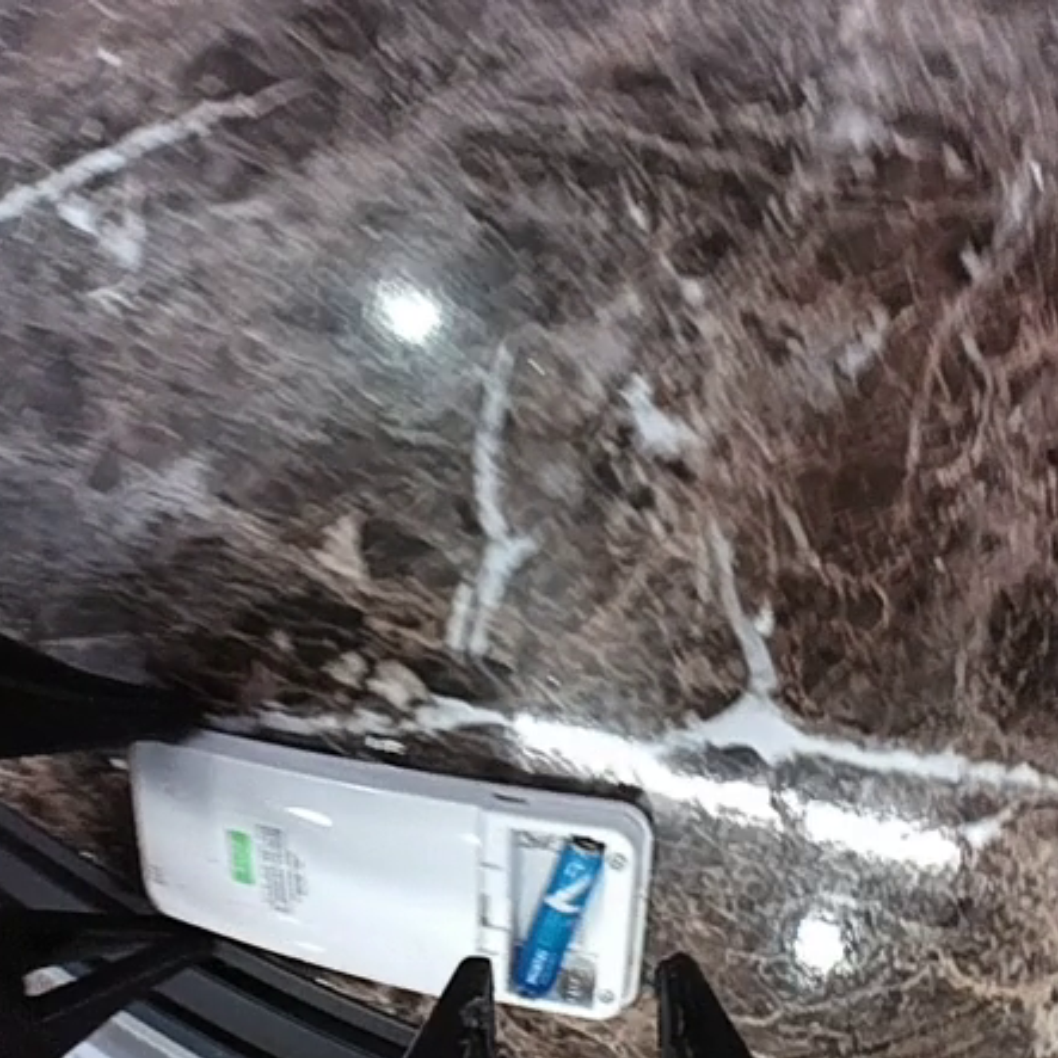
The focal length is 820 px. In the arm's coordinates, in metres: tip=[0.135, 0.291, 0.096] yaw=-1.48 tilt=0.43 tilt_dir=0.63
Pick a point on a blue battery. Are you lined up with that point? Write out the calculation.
Blue battery: pixel (576, 872)
Where the gripper would land: (666, 778)
Error right in the picture ≈ -0.017 m
Error up in the picture ≈ -0.019 m
Picture right, in the arm's axes = (cos(yaw), sin(yaw)) = (cos(-1.48), sin(-1.48)) = (0.091, -0.996)
Picture up, in the arm's axes = (-sin(yaw), cos(yaw)) = (0.996, 0.091)
Move = error right * picture right + error up * picture up = -0.017 * (0.091, -0.996) + (-0.019) * (0.996, 0.091) = (-0.020, 0.015) m
Target = tip + move = (0.135, 0.291) + (-0.020, 0.015) = (0.115, 0.306) m
Length of the move = sqrt((-0.020)^2 + 0.015^2) = 0.025 m
Lined up (within 0.02 m)? 0.025 >= 0.02, so no
